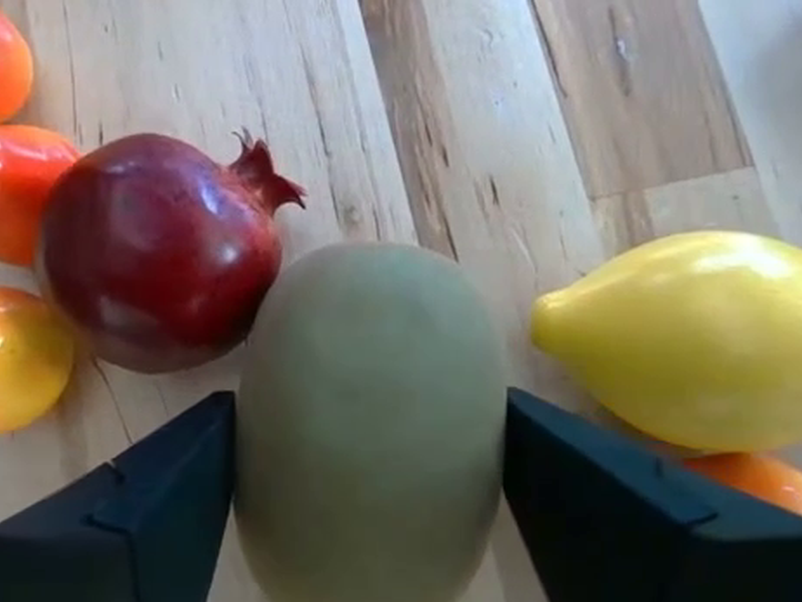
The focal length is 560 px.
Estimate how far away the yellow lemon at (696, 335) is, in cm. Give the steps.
Physical size ≈ 4.4 cm
Endpoints: (696, 231), (696, 451)
Apparent size = 451 - 231 = 220 px
Depth = focal length · physical size / apparent size = 560 · 4.4 / 220 = 11.2 cm
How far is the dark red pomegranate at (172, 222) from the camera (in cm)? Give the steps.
Physical size ≈ 4.6 cm
Endpoints: (162, 372), (178, 140)
Apparent size = √((178 - 162)² + (372 - 140)²) = 233 px
Depth = focal length · physical size / apparent size = 560 · 4.6 / 233 = 11.1 cm
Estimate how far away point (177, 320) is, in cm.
10.3
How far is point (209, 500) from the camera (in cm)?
8.5
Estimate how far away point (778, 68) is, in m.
0.15
